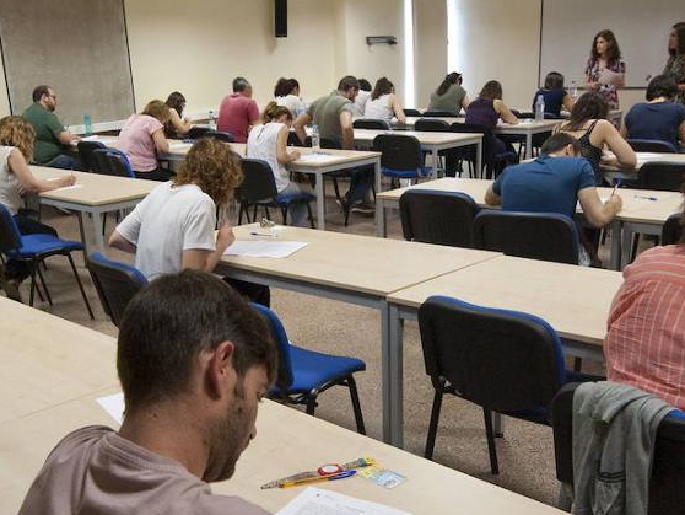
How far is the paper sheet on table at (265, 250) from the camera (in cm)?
369.2
